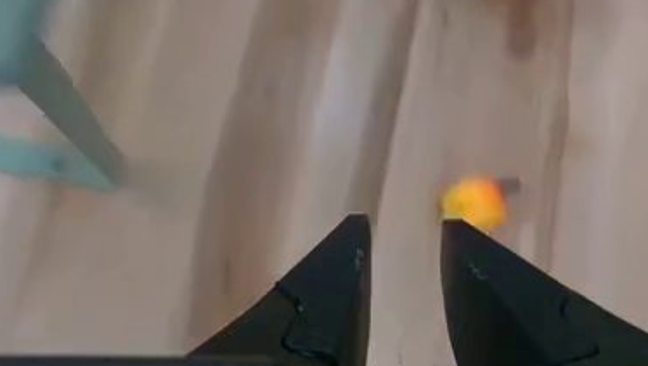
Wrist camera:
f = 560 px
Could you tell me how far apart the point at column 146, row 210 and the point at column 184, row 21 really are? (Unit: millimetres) Around 101 millimetres.
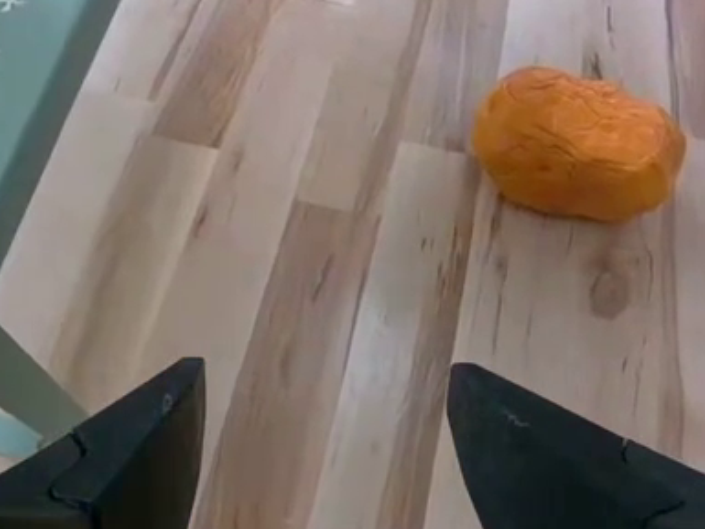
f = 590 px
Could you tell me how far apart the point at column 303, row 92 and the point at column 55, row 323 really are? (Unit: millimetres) Around 178 millimetres.
